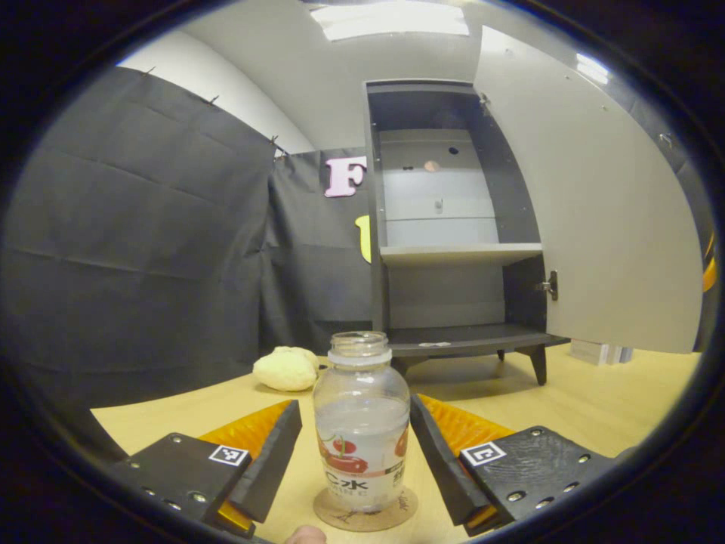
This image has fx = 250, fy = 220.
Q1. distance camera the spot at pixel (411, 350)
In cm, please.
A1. 43.8

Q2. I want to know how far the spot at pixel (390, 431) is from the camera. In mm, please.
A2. 109

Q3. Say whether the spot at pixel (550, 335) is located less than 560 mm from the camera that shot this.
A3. yes

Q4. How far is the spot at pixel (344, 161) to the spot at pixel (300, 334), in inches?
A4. 47.2

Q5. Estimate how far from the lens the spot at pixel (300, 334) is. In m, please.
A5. 1.162

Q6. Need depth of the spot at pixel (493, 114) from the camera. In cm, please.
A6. 47.7

